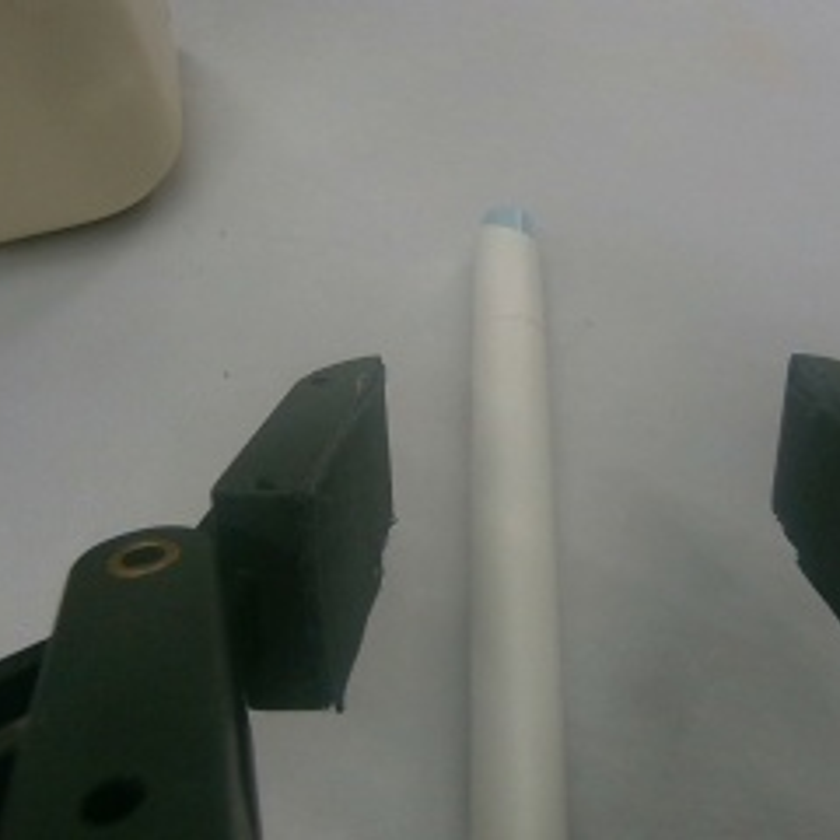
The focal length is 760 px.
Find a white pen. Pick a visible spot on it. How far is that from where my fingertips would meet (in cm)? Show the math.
Where the fingertips would meet: at (590, 478), depth: about 11.2 cm
White pen: at (502, 617), depth: about 11.1 cm
Forward = object depth - fingertip depth = 11.1 - 11.2 = -0.1 cm
Right of the fingertips: about -1.3 cm
Down from the fingertips: about 2.0 cm
Straight-line distance = sqrt(forward^2 + right^2 + down^2) = sqrt((-0.1)^2 + (-1.3)^2 + 2.0^2) = 2.4 cm
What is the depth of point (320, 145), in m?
0.168
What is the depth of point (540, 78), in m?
0.180
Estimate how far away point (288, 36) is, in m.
0.187
